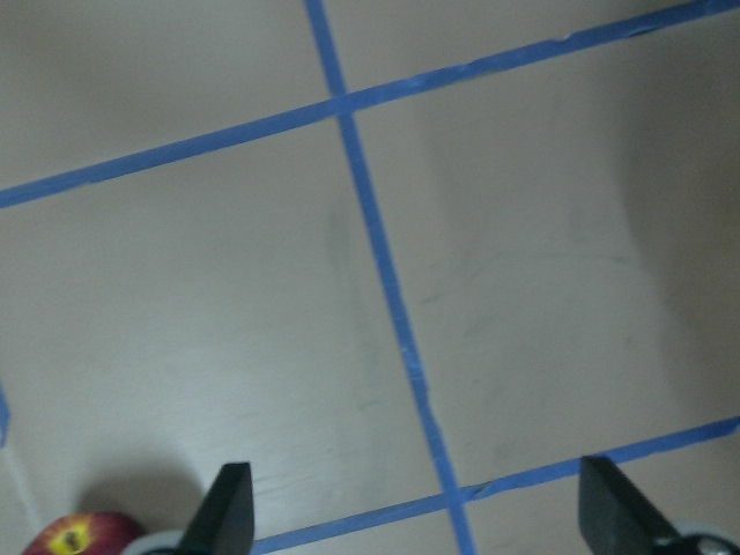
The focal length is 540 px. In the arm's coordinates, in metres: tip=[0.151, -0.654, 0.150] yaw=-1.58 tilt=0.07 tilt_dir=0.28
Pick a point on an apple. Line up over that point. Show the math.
Apple: pixel (86, 532)
Spot straight below the gripper: (400, 369)
Offset right in the picture ≈ -0.179 m
Offset up in the picture ≈ -0.088 m
Picture right, in the arm's axes = (cos(yaw), sin(yaw)) = (cos(-1.58), sin(-1.58)) = (-0.009, -1.000)
Picture up, in the arm's axes = (-sin(yaw), cos(yaw)) = (1.000, -0.009)
Move = offset right · picture right + offset up · picture up = -0.179 · (-0.009, -1.000) + (-0.088) · (1.000, -0.009) = (-0.086, 0.180) m
Target = tip + move = (0.151, -0.654) + (-0.086, 0.180) = (0.065, -0.474) m
Length of the move = √((-0.086)² + 0.180²) = 0.199 m
Already lined up (within 0.02 m)? 0.199 ≥ 0.02, so no
